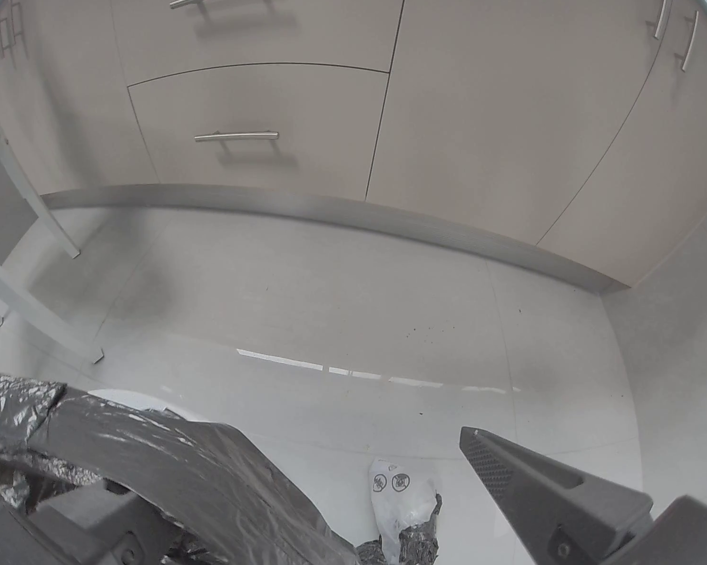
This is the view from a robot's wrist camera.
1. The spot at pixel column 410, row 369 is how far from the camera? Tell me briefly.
The spot at pixel column 410, row 369 sits 388 mm from the camera.
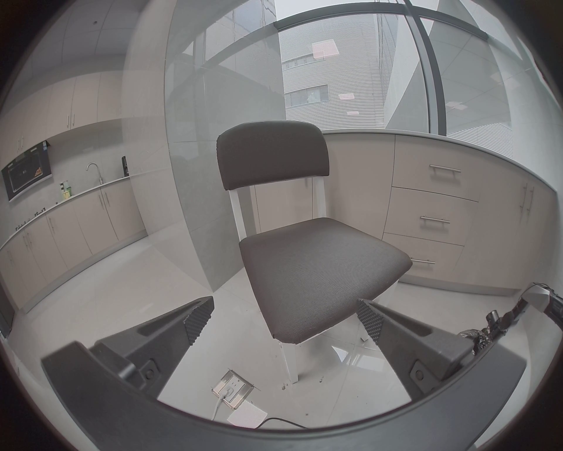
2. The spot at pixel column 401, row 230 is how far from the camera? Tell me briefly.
The spot at pixel column 401, row 230 sits 604 mm from the camera.
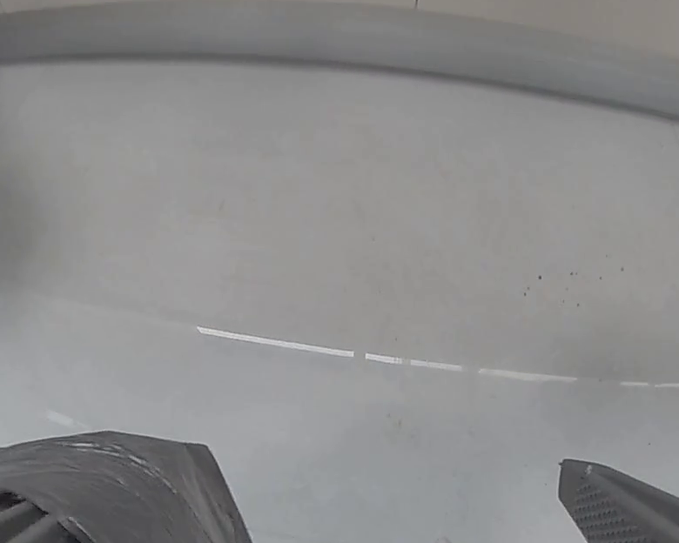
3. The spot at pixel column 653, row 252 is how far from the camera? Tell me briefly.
The spot at pixel column 653, row 252 sits 367 mm from the camera.
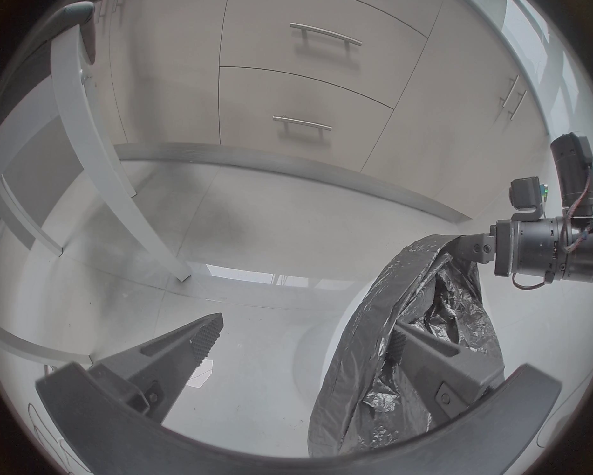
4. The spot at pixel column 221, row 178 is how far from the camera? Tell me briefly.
The spot at pixel column 221, row 178 sits 512 mm from the camera.
